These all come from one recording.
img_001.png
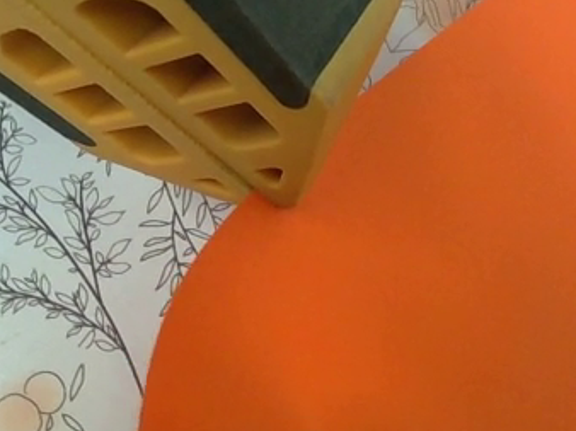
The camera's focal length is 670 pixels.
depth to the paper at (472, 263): 15.3 centimeters
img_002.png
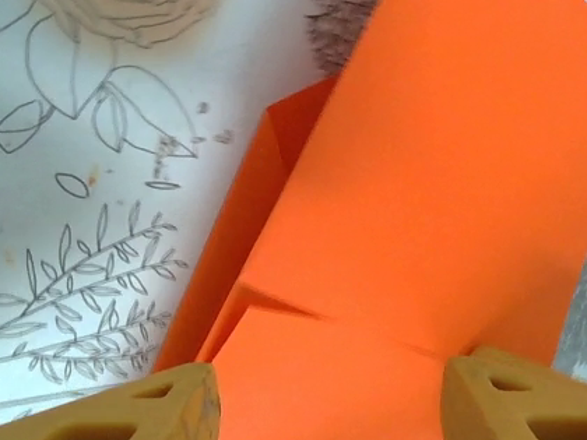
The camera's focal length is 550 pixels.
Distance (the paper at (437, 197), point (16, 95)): 9.1 centimeters
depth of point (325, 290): 12.5 centimeters
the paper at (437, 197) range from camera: 13.0 centimeters
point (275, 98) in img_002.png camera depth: 13.1 centimeters
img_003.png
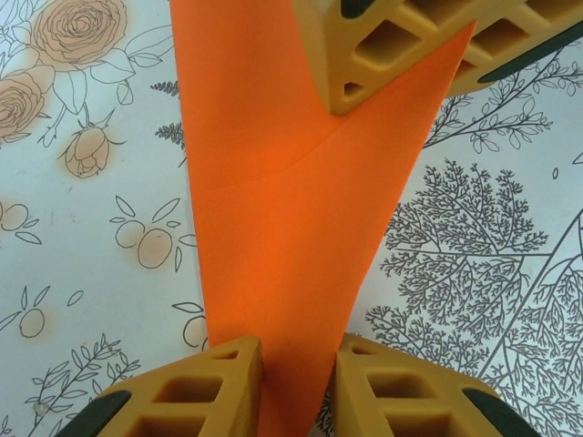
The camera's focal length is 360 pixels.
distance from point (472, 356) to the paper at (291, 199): 6.6 centimeters
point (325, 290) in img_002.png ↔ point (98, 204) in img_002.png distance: 5.1 centimeters
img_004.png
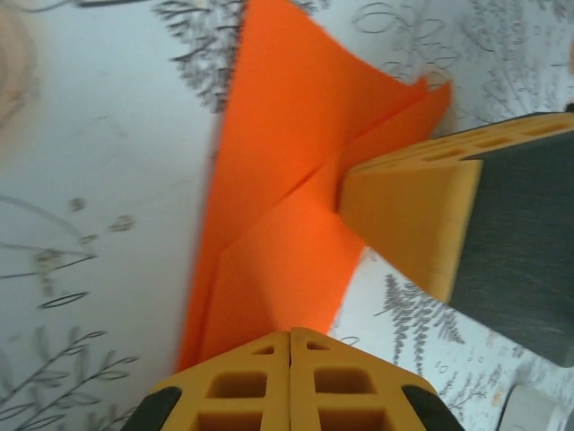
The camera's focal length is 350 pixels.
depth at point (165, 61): 7.2 centimeters
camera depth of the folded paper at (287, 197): 9.7 centimeters
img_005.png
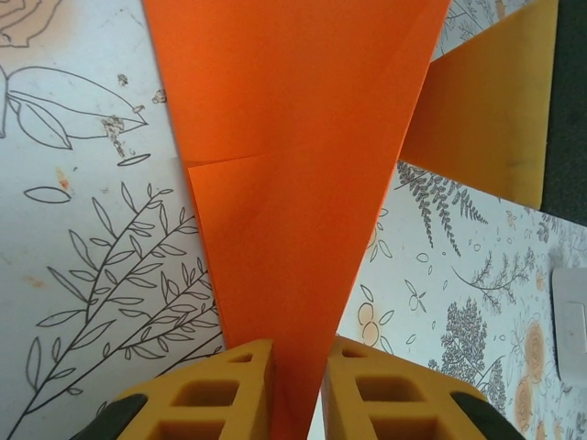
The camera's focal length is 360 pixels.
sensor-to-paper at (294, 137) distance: 9.0 centimeters
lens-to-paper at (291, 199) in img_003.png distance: 10.0 centimeters
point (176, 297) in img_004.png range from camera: 8.2 centimeters
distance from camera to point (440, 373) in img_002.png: 14.5 centimeters
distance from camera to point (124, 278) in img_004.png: 7.4 centimeters
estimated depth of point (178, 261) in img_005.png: 8.7 centimeters
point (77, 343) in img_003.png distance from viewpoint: 10.6 centimeters
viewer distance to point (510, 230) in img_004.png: 7.7 centimeters
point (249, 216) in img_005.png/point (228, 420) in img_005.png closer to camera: Point (228, 420) in img_005.png
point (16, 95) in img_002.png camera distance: 9.4 centimeters
